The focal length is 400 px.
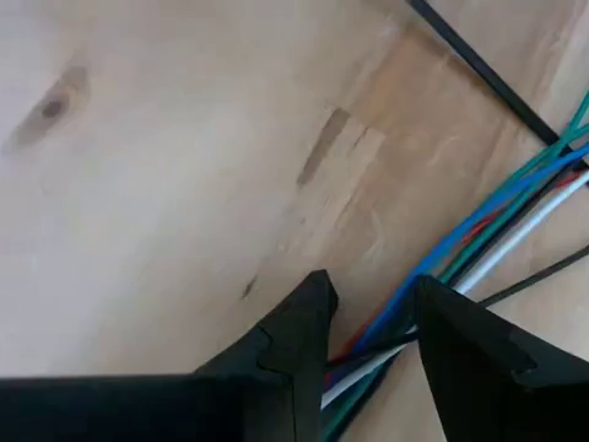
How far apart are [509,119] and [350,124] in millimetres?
53

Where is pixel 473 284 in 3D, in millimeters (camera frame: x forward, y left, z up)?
(110, -52, -18)

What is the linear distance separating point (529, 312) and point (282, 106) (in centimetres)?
9.5

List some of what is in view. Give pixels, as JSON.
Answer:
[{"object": "cables", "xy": [531, 201]}]

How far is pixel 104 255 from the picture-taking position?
0.110 m

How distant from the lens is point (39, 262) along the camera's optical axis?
0.109 metres

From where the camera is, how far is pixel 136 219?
112 mm

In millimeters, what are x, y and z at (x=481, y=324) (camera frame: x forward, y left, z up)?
(71, -35, -19)

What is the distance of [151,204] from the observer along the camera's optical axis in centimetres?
11.3

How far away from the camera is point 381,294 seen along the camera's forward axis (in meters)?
0.110

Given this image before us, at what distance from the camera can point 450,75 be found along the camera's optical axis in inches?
4.86

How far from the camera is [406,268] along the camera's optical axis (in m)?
0.111

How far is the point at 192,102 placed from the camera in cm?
11.9

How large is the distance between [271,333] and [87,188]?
73 millimetres

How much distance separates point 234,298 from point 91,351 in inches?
1.47

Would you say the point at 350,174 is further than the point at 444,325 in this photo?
Yes

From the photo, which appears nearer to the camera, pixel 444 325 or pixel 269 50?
pixel 444 325

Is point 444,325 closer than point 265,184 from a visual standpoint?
Yes
